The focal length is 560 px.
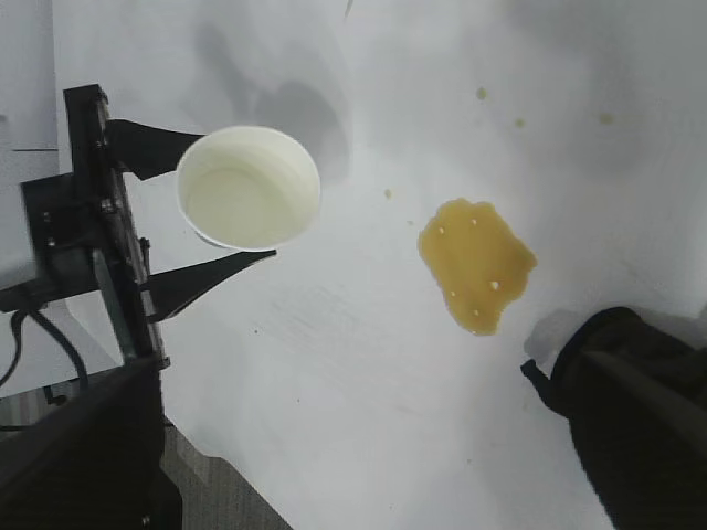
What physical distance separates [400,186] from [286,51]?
5.32 inches

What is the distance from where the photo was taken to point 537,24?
265 millimetres

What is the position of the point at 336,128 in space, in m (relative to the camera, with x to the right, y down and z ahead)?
(-0.013, -0.080, 0.365)

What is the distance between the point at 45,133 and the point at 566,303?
71.1 centimetres

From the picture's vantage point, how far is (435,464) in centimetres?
34.2

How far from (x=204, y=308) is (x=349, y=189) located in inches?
8.69

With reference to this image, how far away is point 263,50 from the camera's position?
40.8 cm

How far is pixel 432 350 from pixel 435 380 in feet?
0.058

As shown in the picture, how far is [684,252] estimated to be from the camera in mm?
234

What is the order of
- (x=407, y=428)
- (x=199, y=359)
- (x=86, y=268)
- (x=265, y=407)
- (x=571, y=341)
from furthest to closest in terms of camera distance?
(x=199, y=359), (x=265, y=407), (x=407, y=428), (x=86, y=268), (x=571, y=341)

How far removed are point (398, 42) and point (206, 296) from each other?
0.963 ft

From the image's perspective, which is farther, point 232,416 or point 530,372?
point 232,416

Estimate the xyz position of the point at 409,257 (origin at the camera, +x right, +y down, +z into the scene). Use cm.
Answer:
(3.1, 0.3, 33.6)

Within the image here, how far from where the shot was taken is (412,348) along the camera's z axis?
1.128ft

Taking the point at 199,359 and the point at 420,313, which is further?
the point at 199,359

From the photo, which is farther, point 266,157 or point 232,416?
point 232,416

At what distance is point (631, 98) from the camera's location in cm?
24.1

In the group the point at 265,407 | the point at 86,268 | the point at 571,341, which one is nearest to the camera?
the point at 571,341

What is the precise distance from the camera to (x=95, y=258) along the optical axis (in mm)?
293

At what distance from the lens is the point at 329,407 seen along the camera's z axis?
1.328 feet

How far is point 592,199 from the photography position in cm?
25.7

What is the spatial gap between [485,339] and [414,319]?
0.159 feet

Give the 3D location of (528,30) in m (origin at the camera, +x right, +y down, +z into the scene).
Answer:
(0.081, -0.104, 0.268)
